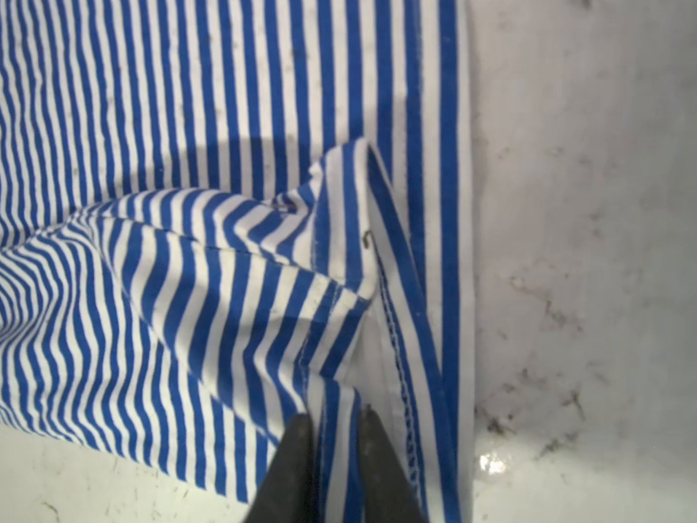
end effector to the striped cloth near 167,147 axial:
7 cm
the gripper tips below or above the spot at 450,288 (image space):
Below
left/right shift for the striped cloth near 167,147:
Left by 7 cm
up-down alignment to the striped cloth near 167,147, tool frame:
Up by 6 cm
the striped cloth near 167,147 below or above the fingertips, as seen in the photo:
Above
